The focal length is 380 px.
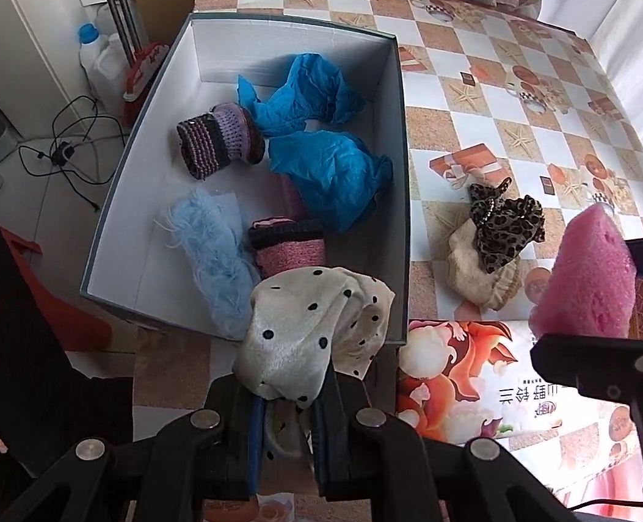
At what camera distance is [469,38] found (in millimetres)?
481

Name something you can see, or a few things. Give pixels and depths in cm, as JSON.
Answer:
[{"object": "white box", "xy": [166, 80], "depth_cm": 27.6}, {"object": "leopard-print scrunchie", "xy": [508, 220], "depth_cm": 31.7}, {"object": "cream polka-dot cloth", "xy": [312, 324], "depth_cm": 8.8}, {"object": "sponge", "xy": [587, 275], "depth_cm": 11.4}, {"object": "worktop", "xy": [508, 43], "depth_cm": 49.4}]

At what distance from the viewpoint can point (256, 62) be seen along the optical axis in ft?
1.167

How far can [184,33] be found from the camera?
0.940ft

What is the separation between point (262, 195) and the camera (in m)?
0.340

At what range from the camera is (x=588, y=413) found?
12.01 inches

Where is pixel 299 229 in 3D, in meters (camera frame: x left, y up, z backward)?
(0.016, 0.023, -0.273)

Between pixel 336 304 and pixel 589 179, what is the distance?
20.17 inches

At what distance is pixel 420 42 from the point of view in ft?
1.504

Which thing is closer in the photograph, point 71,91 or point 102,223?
point 102,223

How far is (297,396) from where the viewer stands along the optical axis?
8.6cm

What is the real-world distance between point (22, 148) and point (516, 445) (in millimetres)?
1419

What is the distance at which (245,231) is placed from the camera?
0.300 meters

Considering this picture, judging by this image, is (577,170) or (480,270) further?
(577,170)

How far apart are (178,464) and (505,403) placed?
0.252 meters

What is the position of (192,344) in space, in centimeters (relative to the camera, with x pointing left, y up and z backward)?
(10.5, -6.9, -29.2)

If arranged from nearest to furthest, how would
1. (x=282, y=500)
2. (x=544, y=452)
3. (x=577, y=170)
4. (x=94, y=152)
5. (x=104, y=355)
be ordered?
1. (x=282, y=500)
2. (x=544, y=452)
3. (x=577, y=170)
4. (x=104, y=355)
5. (x=94, y=152)

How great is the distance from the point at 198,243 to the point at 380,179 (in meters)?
0.149
